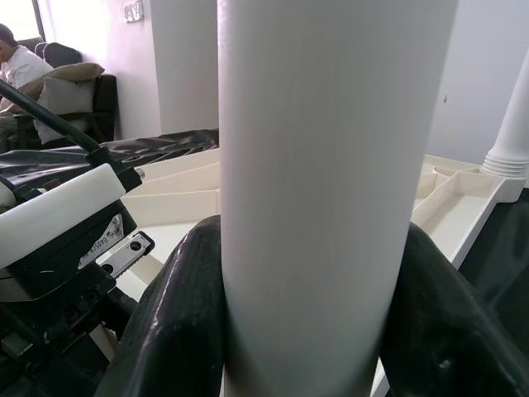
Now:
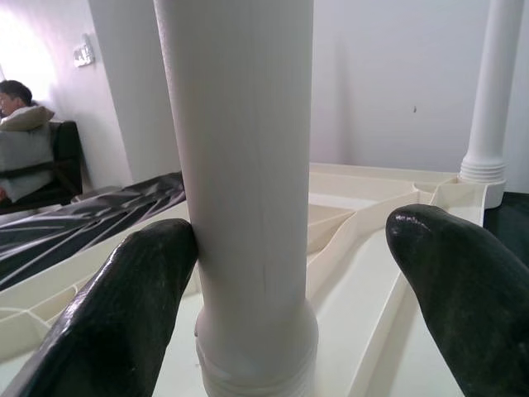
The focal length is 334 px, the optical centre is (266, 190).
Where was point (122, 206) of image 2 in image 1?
[159, 149]
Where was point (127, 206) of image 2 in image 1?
[164, 149]
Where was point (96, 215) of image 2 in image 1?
[135, 152]
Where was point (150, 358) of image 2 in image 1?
on the gripper
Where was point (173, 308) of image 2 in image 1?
on the gripper
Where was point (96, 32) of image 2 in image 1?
out of view
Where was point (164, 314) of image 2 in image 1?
on the gripper
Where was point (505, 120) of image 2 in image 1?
out of view
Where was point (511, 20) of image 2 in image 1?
out of view
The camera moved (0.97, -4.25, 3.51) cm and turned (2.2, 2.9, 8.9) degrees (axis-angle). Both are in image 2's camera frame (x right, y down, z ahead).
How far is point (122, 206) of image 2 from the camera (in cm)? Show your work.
In image 1: (159, 149)
Lens distortion: small
With the camera's turn undone = (159, 149) rotated by (-2.2, -2.9, -8.9) degrees = (136, 180)
Parallax in y = 180 - 206 = -26 px
Pixels from centre = 180 - 190 = -10 px
Depth = (focal length * move down - pixels from centre * move ahead) / parallax = (334 * (-4.25) - (-10) * 3.51) / (-26) = (-1419.5 - (-35.1)) / (-26) = -1384.4 / (-26) = 53.2 cm
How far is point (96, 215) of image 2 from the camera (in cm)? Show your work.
In image 1: (135, 152)
Lens distortion: small
With the camera's turn undone = (135, 152) rotated by (-2.2, -2.9, -8.9) degrees = (112, 187)
Parallax in y = 187 - 215 = -28 px
Pixels from centre = 187 - 190 = -3 px
Depth = (focal length * move down - pixels from centre * move ahead) / parallax = (334 * (-4.25) - (-3) * 3.51) / (-28) = (-1419.5 - (-10.53)) / (-28) = -1408.97 / (-28) = 50.3 cm
